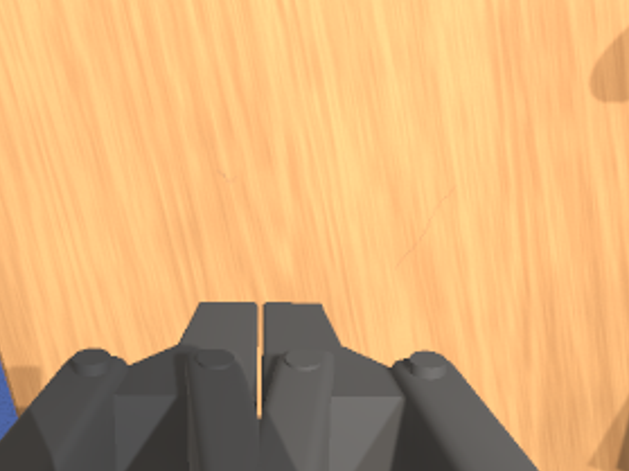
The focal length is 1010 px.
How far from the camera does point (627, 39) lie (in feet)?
0.977

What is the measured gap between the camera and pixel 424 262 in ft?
1.061

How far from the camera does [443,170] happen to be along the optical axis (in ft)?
1.024

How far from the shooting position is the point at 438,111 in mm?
305

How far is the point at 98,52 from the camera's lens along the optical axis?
29.8 cm

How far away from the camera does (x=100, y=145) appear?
30.8 centimetres

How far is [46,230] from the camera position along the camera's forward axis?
12.55 inches

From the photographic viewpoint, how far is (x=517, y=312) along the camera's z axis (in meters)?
0.330
